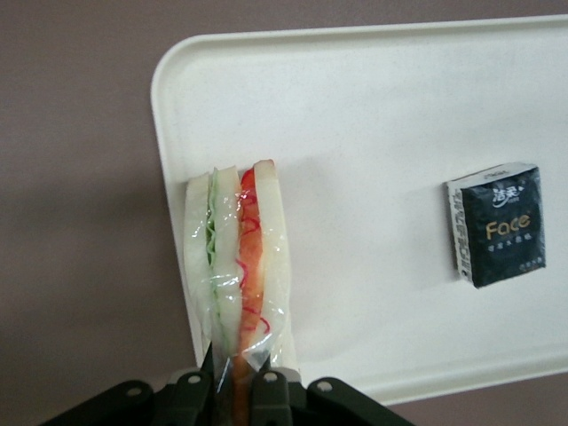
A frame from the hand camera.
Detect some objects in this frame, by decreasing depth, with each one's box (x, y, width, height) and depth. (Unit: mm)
1. white tray: [152, 16, 416, 387]; 227 mm
2. black tissue pack: [447, 162, 99, 126]; 225 mm

